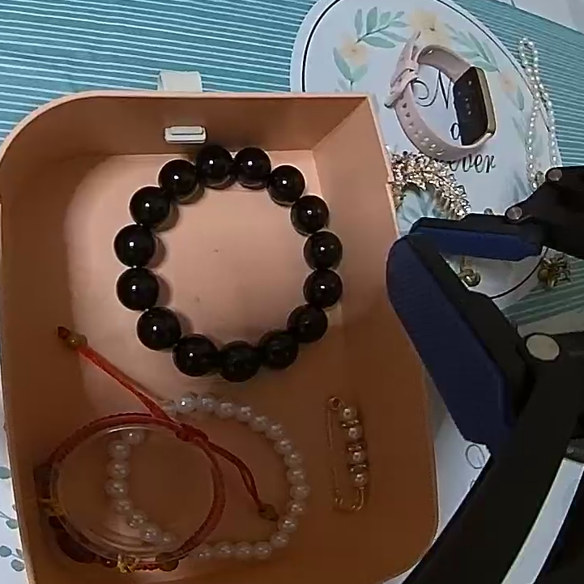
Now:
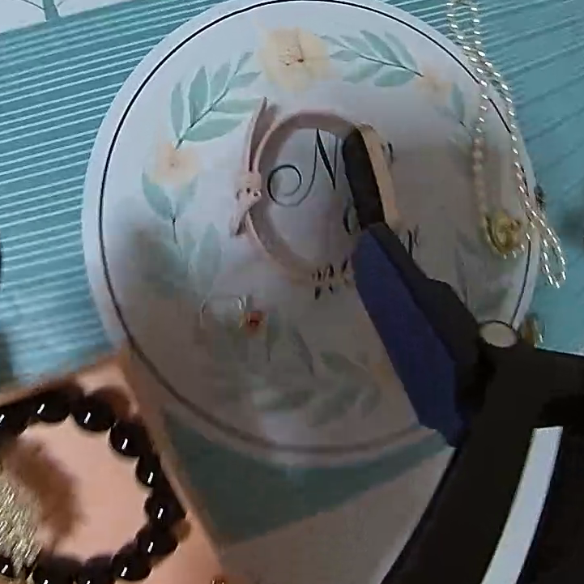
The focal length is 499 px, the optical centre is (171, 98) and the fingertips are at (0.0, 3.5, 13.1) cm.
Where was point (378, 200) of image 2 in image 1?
[482, 119]
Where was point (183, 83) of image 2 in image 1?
[363, 10]
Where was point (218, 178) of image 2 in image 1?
[380, 70]
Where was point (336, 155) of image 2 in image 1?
[449, 90]
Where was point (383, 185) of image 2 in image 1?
[490, 110]
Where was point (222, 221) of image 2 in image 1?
[381, 95]
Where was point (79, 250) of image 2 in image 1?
[286, 75]
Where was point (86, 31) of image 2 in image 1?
out of view
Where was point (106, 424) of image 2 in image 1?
[292, 198]
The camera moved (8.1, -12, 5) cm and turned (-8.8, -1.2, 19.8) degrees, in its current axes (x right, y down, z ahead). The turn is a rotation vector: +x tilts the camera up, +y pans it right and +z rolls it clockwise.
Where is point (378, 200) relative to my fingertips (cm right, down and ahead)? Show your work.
Match in image 1: (482, 119)
Lens distortion: too large to triangulate
Depth ≈ 16.6 cm
Right of the camera ≈ 7.5 cm
Down from the camera ≈ 3.7 cm
From the fingertips = (right, down, depth) - fingertips = (7.5, 3.7, 16.6) - (0.0, 3.5, 13.1) = (7.5, 0.2, 3.5) cm
Would closing now pinch that exact spot? no
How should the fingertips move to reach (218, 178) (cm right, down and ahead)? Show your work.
Match in image 1: (380, 70)
Lens distortion: large, but it has little effect on this depth
Without the rotation = (380, 70) rotated by (8.8, 1.2, -19.8) degrees = (363, -82)
Disparity in y = -82 - 178 = -260 px
Pixels from centre = -82 - 98 = -180 px
Depth = (focal length × move down - pixels from centre × move ahead) / disparity = (499 × (-12) - (-180) × 5) / (-260) = (-5988 - (-900)) / (-260) = -5088 / (-260) = 19.6 cm
Right of the camera = (x - centre x) × depth / focal length = (218 - 171) × 19.6 / 499 = 1.8 cm
Down from the camera = (y - centre y) × depth / focal length = (178 - 98) × 19.6 / 499 = 3.1 cm
From the fingertips = (right, down, depth) - fingertips = (1.8, 3.1, 19.6) - (0.0, 3.5, 13.1) = (1.8, -0.4, 6.5) cm
Would closing now pinch that exact spot? no
